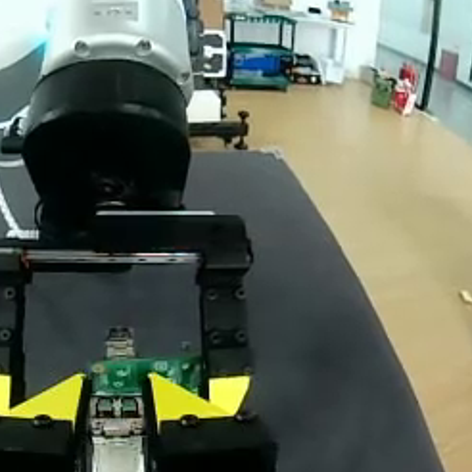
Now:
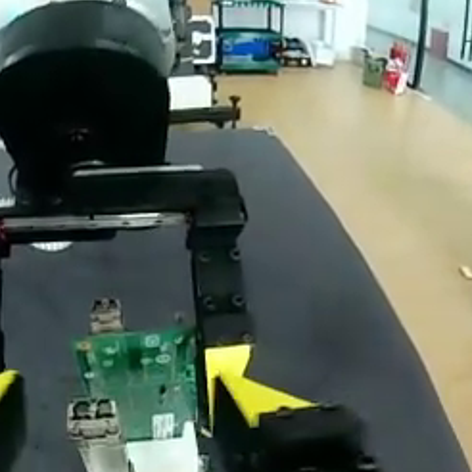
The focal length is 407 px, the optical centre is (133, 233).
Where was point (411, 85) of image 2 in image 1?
[419, 106]
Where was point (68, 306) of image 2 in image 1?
[80, 326]
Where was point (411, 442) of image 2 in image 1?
[395, 464]
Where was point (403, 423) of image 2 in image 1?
[389, 446]
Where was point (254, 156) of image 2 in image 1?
[261, 183]
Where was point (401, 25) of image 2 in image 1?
[412, 46]
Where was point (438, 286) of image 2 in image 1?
[436, 309]
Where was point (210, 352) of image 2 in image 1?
[213, 381]
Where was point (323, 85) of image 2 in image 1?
[331, 103]
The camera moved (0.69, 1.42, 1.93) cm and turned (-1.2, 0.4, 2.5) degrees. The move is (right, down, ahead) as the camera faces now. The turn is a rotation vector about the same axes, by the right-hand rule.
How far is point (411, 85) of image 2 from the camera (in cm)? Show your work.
In image 1: (419, 106)
Lens distortion: too large to triangulate
Estimated depth ≈ 323.9 cm
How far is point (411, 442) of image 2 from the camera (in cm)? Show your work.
In image 1: (395, 464)
Lens distortion: too large to triangulate
Estimated depth ≈ 23.3 cm
